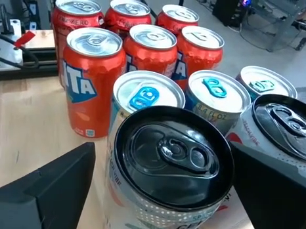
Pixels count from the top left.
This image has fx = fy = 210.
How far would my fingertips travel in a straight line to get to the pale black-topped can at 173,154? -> Around 14 mm
